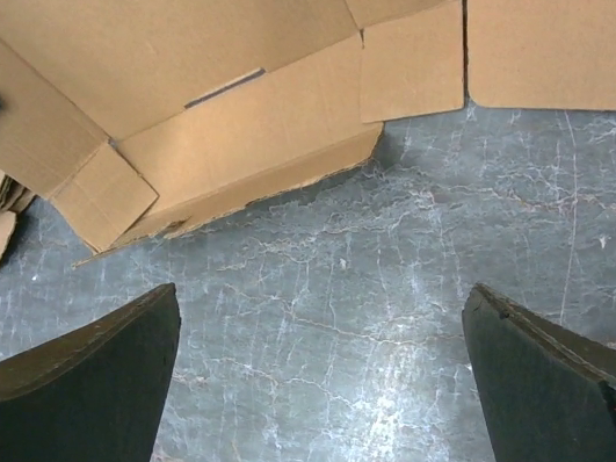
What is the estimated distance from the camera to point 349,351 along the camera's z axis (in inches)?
9.66

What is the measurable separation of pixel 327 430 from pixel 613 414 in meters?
0.188

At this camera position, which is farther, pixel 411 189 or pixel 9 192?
pixel 9 192

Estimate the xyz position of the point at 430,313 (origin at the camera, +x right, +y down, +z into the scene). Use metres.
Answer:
(0.057, 0.038, 0.229)

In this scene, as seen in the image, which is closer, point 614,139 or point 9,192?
point 614,139

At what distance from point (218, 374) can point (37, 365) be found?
0.667 ft

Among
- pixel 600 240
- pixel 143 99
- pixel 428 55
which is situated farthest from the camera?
pixel 143 99

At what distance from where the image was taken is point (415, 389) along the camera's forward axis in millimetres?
225

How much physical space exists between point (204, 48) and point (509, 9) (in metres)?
0.164

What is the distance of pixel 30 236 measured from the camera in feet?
1.352

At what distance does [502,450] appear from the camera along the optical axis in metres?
0.114

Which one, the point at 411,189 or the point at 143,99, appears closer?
the point at 411,189

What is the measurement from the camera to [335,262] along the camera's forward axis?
10.28 inches

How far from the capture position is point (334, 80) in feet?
0.919

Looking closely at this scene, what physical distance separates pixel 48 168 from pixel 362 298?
0.220 meters

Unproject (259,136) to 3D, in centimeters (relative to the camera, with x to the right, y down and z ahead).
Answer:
(-2.8, -5.5, 29.5)

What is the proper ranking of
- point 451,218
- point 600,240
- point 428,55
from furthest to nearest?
point 428,55
point 451,218
point 600,240

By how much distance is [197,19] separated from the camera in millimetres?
273

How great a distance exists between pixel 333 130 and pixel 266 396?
0.147 m

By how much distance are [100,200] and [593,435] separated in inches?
12.42

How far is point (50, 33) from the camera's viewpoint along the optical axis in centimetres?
28.0

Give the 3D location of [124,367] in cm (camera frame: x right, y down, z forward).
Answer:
(-3.9, 2.9, 10.9)

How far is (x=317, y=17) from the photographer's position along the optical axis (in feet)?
0.895
